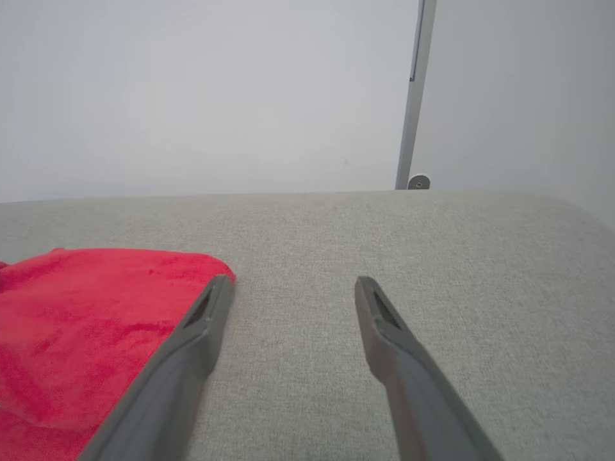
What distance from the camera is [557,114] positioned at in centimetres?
58.6

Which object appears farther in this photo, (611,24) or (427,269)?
(611,24)

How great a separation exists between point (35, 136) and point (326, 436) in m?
0.761

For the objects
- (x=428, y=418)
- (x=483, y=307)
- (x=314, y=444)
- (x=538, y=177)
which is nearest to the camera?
(x=428, y=418)

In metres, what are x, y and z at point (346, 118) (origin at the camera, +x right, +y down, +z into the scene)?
(0.070, -0.204, 0.577)

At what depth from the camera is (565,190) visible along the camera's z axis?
669 millimetres

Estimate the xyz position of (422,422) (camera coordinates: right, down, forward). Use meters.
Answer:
(0.023, 0.038, 0.064)

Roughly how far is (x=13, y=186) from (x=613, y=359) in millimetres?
999

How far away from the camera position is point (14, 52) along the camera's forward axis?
0.501m

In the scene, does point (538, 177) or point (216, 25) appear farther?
point (538, 177)

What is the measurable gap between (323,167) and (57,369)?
1.753 feet

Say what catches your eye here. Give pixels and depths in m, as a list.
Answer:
- garment (65, 340): 0.186 m

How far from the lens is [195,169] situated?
25.09 inches

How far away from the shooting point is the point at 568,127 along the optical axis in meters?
0.598

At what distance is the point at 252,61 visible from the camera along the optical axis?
52.3cm

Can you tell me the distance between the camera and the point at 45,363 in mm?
176

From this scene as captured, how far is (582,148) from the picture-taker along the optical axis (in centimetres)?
61.8

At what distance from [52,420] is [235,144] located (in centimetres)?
52.1
